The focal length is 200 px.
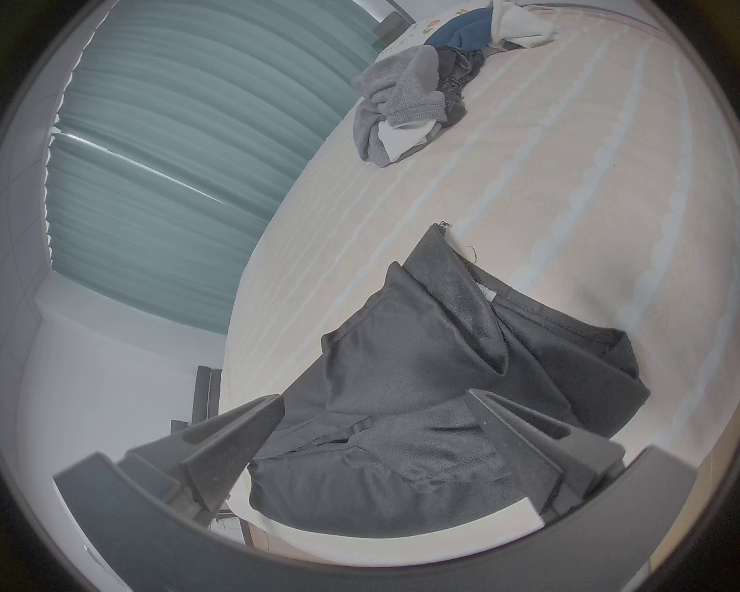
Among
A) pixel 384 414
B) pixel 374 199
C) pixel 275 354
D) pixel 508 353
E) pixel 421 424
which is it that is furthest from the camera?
pixel 275 354

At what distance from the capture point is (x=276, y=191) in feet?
4.222

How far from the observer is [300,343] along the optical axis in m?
0.330

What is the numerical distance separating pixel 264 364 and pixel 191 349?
2331 millimetres

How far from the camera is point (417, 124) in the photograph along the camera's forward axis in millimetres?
233

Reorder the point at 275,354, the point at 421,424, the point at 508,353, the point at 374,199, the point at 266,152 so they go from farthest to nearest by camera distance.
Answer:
the point at 266,152, the point at 275,354, the point at 374,199, the point at 421,424, the point at 508,353

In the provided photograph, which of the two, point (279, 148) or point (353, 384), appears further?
point (279, 148)

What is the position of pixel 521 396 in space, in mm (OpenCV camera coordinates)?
(91, 60, 94)

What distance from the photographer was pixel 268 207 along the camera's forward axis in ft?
4.439

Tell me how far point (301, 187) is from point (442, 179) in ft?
2.755

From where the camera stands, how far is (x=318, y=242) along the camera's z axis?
16.21 inches

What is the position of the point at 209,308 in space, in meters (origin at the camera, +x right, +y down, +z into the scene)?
(-1.773, 0.138, 1.850)

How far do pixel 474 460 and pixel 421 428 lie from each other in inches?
1.80

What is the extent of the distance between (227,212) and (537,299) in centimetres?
178.1

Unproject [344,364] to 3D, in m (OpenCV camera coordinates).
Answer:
(-0.029, 0.079, 0.224)

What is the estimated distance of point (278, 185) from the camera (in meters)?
1.260

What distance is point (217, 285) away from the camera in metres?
1.692

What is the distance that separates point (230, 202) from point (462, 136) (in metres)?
1.613

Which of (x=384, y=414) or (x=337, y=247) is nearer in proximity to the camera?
(x=384, y=414)

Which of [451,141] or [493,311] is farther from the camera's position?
[451,141]

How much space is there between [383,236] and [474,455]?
0.247 meters

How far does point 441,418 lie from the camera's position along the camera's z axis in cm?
12.5

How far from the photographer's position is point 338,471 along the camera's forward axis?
0.550ft
